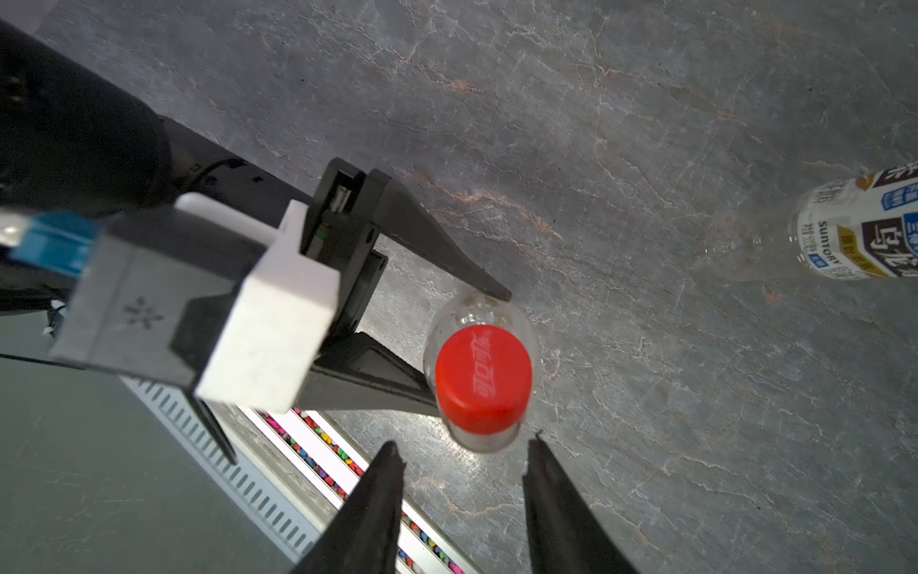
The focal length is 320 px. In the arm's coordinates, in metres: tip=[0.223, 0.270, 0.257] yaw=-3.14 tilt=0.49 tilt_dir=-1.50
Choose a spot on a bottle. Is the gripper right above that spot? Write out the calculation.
Bottle: at (843, 232)
Where the gripper would land: (471, 338)
Error right in the picture ≈ 0.223 m
Error up in the picture ≈ 0.082 m
Picture right, in the arm's axes = (cos(yaw), sin(yaw)) = (cos(-3.14), sin(-3.14)) = (-1.000, -0.002)
Picture up, in the arm's axes = (-sin(yaw), cos(yaw)) = (0.002, -1.000)
Move = error right × picture right + error up × picture up = 0.223 × (-1.000, -0.002) + 0.082 × (0.002, -1.000) = (-0.223, -0.082) m
Goal = tip + move = (0.223, 0.270) + (-0.223, -0.082) = (0.000, 0.188) m
Distance to move = √((-0.223)² + (-0.082)²) = 0.238 m
Lined up (within 0.02 m)? 0.238 ≥ 0.02, so no
